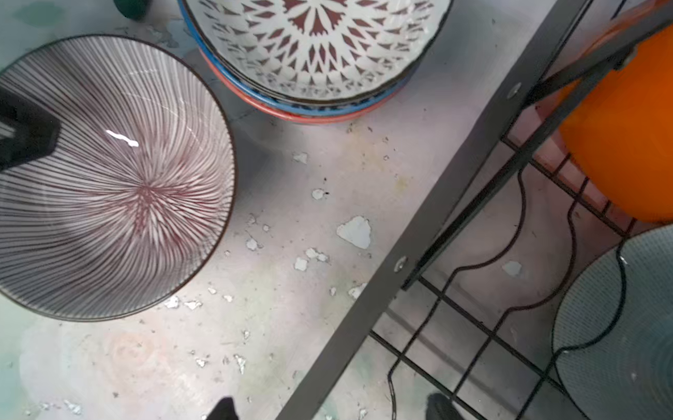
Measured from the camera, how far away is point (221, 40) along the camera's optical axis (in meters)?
0.143

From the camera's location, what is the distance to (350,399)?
20.3 cm

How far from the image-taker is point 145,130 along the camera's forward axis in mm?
186

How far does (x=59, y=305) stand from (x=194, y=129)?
0.309ft

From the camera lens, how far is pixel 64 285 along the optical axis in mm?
152

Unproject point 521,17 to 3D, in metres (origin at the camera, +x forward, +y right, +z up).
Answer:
(0.241, 0.124, 0.122)

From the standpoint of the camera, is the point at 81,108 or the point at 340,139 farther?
the point at 340,139

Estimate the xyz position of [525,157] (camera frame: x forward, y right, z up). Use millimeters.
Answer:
(134, 71, 18)

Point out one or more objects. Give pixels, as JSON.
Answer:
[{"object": "dish rack", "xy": [440, 217]}]

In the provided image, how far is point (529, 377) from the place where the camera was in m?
0.215

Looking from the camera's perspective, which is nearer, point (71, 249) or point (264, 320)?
point (71, 249)

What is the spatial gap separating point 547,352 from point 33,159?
28.2 cm

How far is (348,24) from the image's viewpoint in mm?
183

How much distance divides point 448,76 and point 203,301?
7.95 inches

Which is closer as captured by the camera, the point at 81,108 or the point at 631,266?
the point at 81,108

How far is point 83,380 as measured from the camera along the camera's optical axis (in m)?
0.188

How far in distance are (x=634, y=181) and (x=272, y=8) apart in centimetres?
20.1

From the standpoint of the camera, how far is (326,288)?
8.19 inches
